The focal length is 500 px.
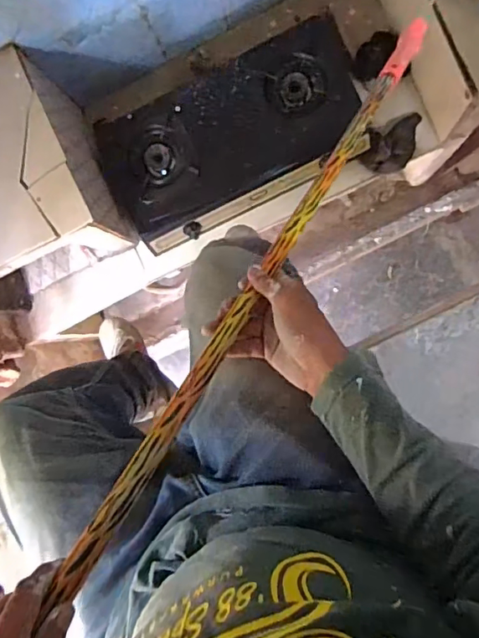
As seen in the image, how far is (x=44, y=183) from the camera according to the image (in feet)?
3.81

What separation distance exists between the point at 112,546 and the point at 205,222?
101.5cm

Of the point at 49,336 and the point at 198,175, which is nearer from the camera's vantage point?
the point at 198,175

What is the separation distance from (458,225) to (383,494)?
1.80 metres

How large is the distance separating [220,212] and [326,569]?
113.8 cm

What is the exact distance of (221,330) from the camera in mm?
484

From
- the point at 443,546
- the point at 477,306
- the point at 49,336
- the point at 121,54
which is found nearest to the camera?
the point at 443,546

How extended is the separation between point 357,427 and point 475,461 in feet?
0.79

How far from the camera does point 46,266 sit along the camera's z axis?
1527 millimetres

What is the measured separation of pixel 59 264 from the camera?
153.6cm

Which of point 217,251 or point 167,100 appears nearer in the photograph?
point 217,251

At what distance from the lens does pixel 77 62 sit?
133.1 centimetres

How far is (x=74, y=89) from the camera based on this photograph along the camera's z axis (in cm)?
139.6

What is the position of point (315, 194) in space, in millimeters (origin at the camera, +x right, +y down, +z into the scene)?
(90, -147, 598)

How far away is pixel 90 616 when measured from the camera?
0.52 meters

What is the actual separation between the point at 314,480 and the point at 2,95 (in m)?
1.12

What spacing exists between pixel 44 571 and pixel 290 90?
1.29 meters

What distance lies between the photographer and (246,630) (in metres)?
0.35

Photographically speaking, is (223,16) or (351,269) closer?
(223,16)

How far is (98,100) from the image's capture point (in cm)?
158.5

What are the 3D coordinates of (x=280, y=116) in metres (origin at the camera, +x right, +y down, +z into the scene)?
(0.113, -0.549, 1.370)

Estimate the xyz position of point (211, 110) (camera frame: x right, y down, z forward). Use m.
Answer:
(-0.076, -0.561, 1.360)

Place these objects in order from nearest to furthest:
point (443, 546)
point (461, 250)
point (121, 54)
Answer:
point (443, 546), point (121, 54), point (461, 250)
